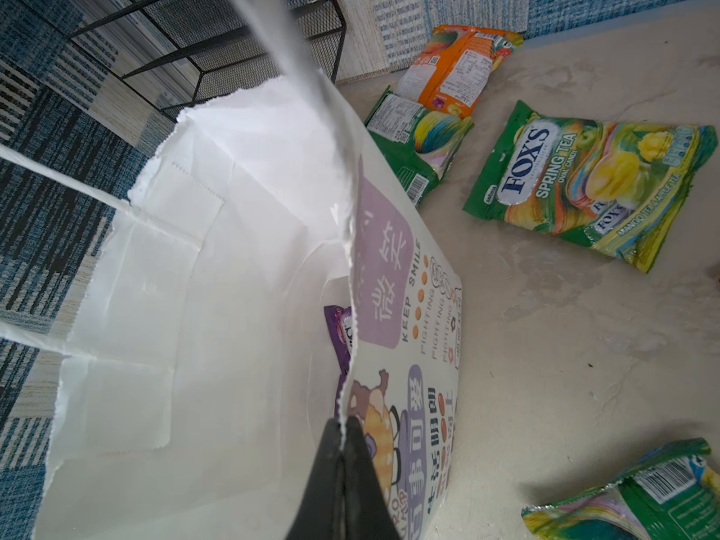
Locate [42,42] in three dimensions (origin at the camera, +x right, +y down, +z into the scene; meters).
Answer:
(-0.493, -0.330, 0.436)

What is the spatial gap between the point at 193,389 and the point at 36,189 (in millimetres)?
515

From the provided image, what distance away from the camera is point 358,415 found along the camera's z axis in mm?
90

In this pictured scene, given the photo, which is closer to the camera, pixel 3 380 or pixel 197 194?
pixel 197 194

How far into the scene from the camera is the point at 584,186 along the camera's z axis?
11.73 inches

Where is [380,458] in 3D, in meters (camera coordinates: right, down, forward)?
(0.006, 0.059, 0.103)

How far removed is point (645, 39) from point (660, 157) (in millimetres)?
168

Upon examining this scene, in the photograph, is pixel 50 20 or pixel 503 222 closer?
pixel 503 222

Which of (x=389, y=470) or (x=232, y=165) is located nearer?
(x=389, y=470)

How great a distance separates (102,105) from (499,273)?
693 mm

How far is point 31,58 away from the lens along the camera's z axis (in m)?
0.427

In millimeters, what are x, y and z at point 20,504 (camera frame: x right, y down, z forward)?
(-539, 347, 450)

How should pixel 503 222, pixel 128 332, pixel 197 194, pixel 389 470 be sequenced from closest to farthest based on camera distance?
pixel 389 470 < pixel 128 332 < pixel 197 194 < pixel 503 222

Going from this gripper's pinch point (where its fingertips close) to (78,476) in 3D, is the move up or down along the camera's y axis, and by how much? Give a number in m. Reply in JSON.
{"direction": "down", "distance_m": 0.032}

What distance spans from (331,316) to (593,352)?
24.5 centimetres

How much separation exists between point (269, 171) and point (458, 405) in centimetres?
26.6

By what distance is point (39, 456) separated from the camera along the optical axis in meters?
0.467

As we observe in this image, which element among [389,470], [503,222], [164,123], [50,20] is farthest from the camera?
[164,123]

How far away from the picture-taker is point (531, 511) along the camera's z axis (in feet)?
0.816

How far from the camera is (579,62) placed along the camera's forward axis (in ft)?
1.231

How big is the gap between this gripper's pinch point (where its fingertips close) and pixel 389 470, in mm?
30

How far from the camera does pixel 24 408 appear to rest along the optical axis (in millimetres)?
447

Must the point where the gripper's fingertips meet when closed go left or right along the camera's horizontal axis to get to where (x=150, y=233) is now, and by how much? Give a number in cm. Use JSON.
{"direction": "left", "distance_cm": 11.0}

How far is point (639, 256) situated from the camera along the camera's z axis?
0.278 meters

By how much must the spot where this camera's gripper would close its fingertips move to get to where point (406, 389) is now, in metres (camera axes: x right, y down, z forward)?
(0.026, -0.003, 0.034)

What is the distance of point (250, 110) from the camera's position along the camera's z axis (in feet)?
0.481

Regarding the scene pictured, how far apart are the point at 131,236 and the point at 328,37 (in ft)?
1.406
